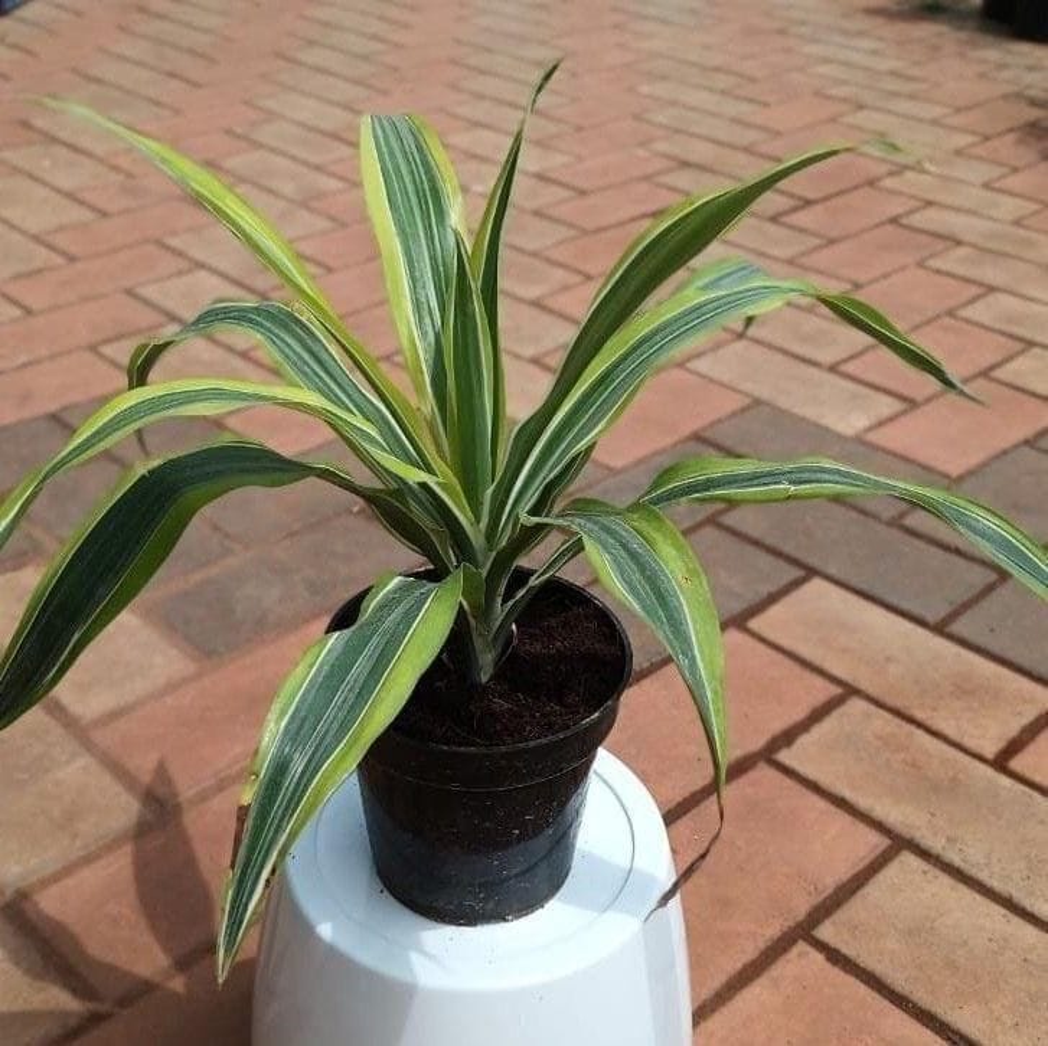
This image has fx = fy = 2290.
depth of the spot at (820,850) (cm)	133.9
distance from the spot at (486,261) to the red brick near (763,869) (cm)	44.4
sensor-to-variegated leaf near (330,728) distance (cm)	86.9
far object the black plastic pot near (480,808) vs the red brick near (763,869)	red brick
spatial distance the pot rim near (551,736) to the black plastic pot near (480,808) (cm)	5.2
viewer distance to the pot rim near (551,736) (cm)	98.1
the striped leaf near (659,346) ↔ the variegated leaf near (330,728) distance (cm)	24.3
